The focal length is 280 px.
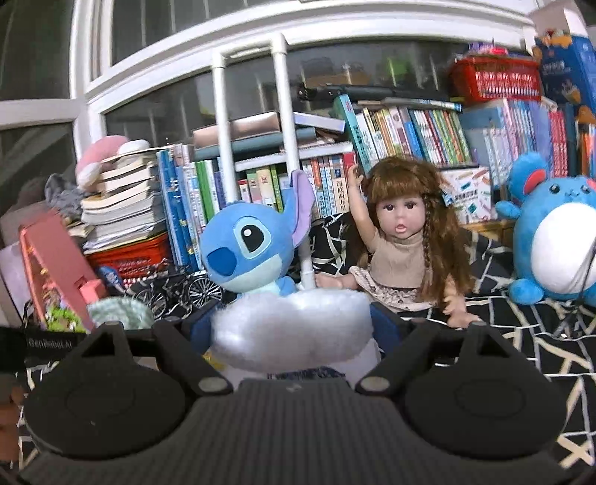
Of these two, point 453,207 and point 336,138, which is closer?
point 453,207

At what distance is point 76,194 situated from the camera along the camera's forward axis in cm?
56.1

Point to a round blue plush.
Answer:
(555, 246)

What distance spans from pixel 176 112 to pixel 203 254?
1.928 ft

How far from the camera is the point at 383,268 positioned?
1.273 ft

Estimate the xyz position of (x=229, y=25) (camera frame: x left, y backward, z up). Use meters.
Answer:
(0.161, -0.524, 0.525)

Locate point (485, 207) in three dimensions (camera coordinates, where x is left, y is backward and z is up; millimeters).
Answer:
(-347, -419, 58)

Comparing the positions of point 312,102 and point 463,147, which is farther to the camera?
point 312,102

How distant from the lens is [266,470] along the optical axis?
1.40 inches

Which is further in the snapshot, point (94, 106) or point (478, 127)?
point (94, 106)

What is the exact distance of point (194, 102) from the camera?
0.714 meters

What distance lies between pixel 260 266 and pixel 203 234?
0.098m

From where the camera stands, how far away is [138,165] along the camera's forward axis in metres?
0.469

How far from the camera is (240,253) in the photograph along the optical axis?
1.155ft

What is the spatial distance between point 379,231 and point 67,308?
1.928ft

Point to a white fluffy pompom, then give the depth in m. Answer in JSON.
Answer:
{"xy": [294, 332], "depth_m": 0.128}

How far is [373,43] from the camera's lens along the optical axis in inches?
23.00

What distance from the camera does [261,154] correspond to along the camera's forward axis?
471 millimetres

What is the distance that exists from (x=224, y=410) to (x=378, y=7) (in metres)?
0.744

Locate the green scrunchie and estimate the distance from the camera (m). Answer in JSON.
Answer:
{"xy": [121, 312], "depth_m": 0.231}
